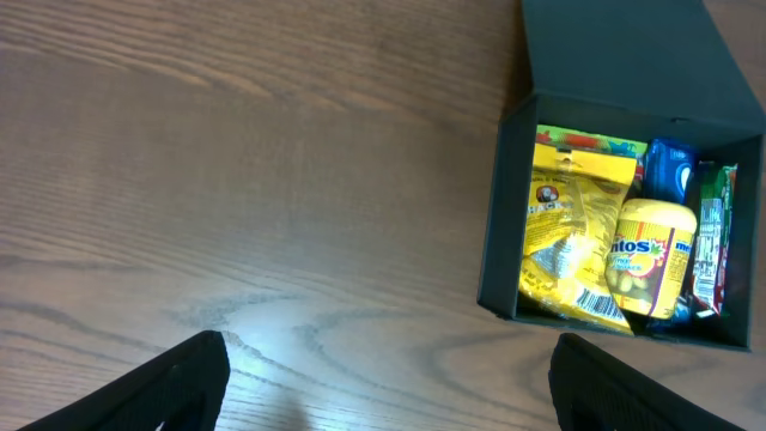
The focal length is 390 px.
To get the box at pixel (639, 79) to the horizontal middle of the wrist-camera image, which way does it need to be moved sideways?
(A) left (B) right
A

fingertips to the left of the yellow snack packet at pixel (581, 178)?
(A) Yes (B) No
A

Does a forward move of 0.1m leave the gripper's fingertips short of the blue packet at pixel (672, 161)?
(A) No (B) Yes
B

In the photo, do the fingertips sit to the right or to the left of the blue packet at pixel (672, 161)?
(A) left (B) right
A

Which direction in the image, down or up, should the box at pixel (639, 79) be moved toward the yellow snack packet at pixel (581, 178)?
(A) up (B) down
B

